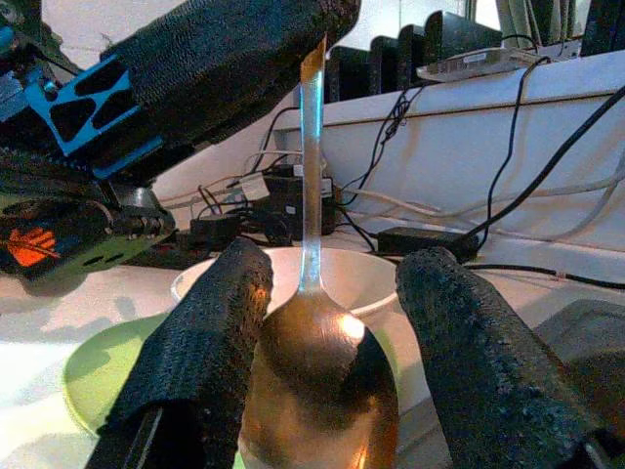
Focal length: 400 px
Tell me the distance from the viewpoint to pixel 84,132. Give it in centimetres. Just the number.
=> 10
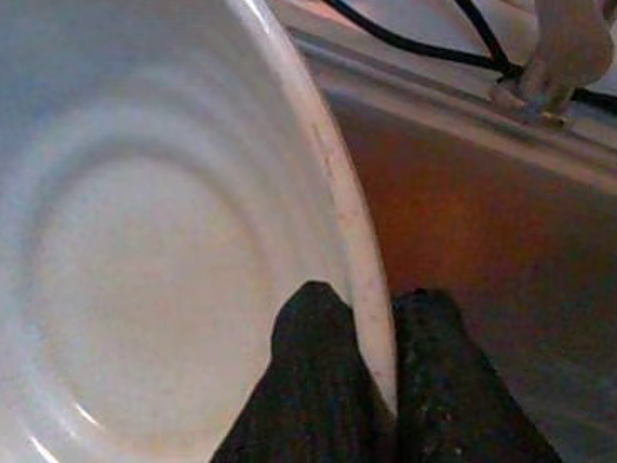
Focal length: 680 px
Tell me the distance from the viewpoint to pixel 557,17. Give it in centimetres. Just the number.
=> 28
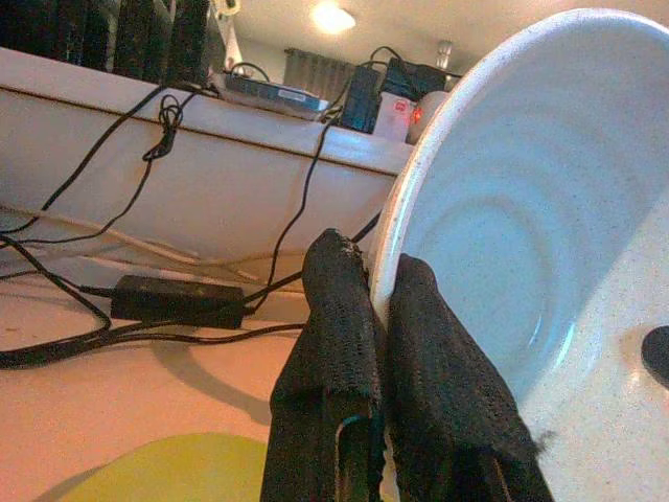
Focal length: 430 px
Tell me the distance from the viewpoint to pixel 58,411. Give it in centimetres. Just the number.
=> 28
